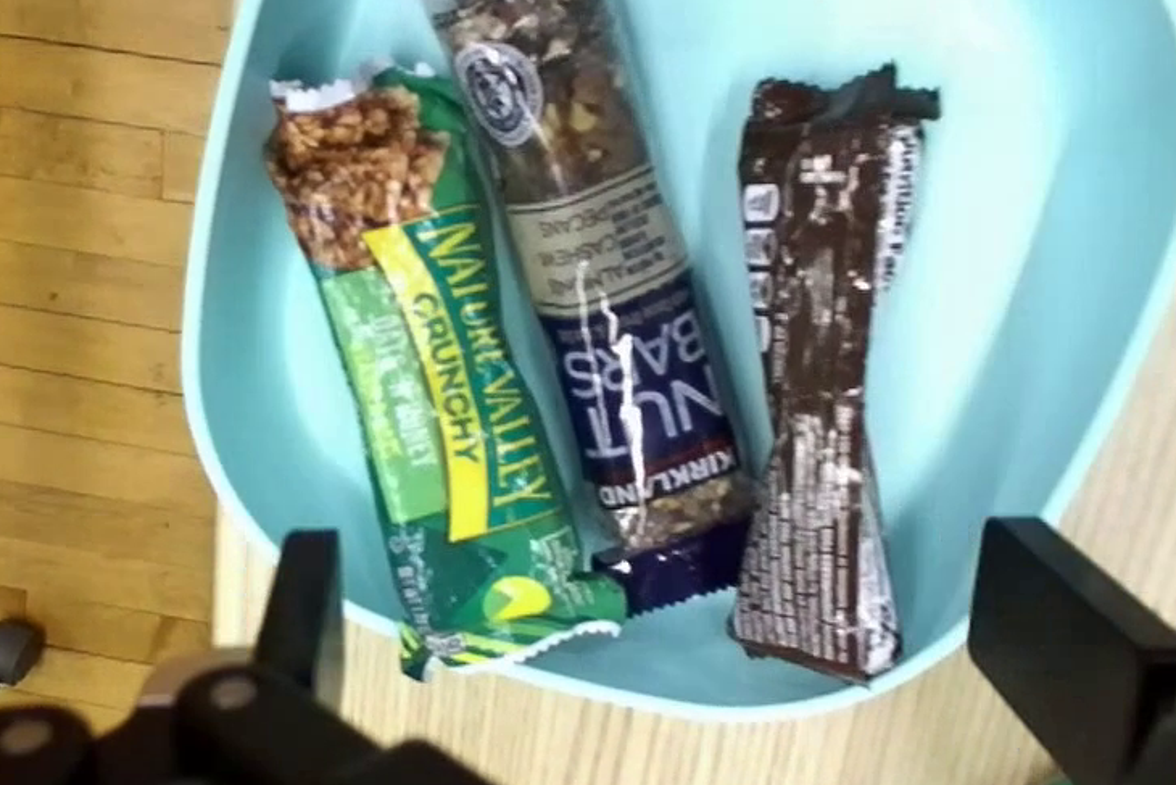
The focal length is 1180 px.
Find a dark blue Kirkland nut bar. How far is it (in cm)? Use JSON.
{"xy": [595, 216], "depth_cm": 24.1}
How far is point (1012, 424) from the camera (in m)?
0.256
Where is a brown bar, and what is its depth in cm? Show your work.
Pixel: (824, 355)
Opposite edges: (799, 665), (843, 83)
Size in pixels = sqrt((843 - 799)**2 + (665 - 83)**2) = 584 px
True size ~ 11.8 cm
Distance from the camera = focal length * true size / size in pixels = 1180 * 11.8 / 584 = 23.8 cm
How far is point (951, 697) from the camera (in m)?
0.292
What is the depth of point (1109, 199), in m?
0.234
